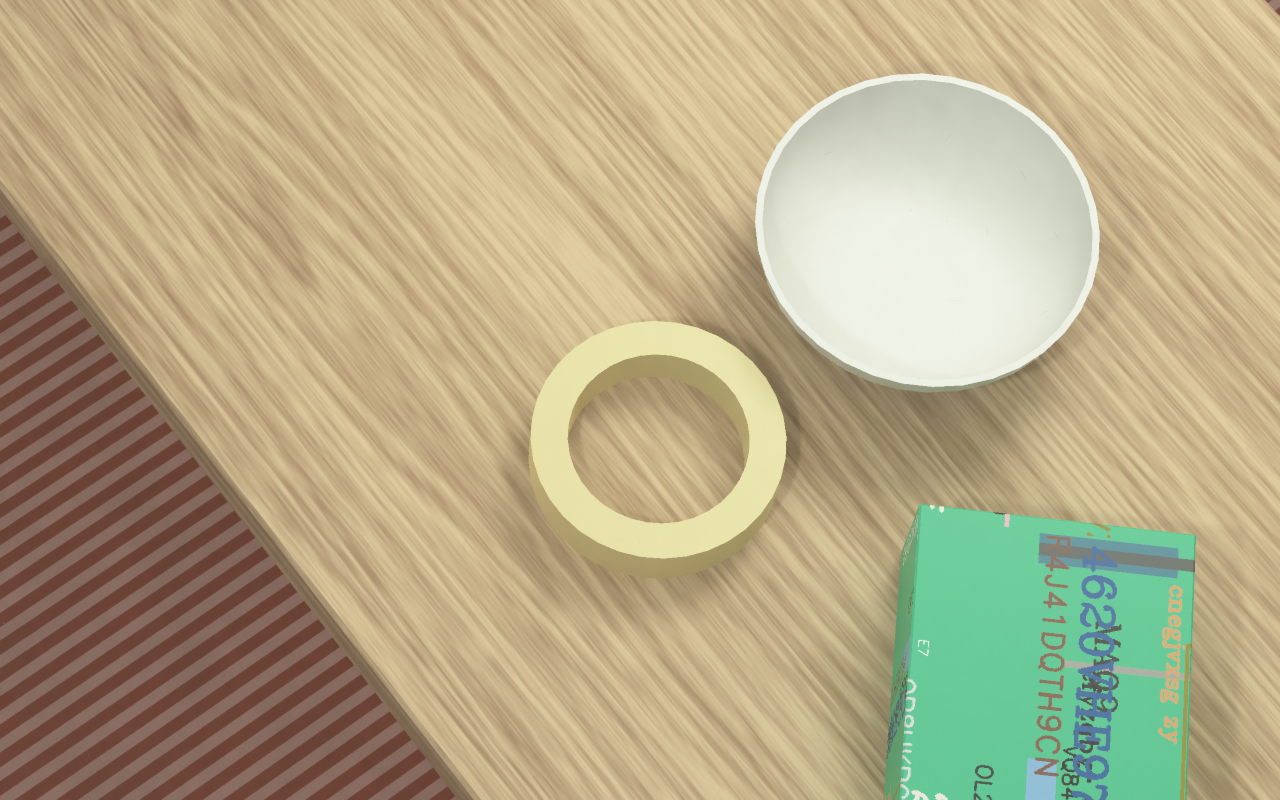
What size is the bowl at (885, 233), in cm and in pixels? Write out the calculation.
Real span ~ 14.5 cm
Endpoints: (756, 233), (1099, 233)
Apparent span = 1099 - 756 = 343 px
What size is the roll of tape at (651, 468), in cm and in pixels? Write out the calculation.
Real span ~ 11.0 cm
Endpoints: (627, 573), (685, 325)
Apparent span = sqrt((685 - 627)**2 + (573 - 325)**2) = 255 px
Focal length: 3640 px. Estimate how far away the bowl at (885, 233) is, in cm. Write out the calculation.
Depth = focal length * real span / apparent span = 3640 * 14.5 / 343 = 153.9 cm
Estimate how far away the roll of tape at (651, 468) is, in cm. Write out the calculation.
Depth = focal length * real span / apparent span = 3640 * 11.0 / 255 = 157.0 cm
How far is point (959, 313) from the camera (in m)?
1.57
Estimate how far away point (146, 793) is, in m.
2.09
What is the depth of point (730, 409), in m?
1.54
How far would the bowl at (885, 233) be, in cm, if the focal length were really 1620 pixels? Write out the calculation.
Depth = focal length * real span / apparent span = 1620 * 14.5 / 343 = 68.5 cm
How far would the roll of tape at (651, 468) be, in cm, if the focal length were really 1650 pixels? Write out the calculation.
Depth = focal length * real span / apparent span = 1650 * 11.0 / 255 = 71.2 cm
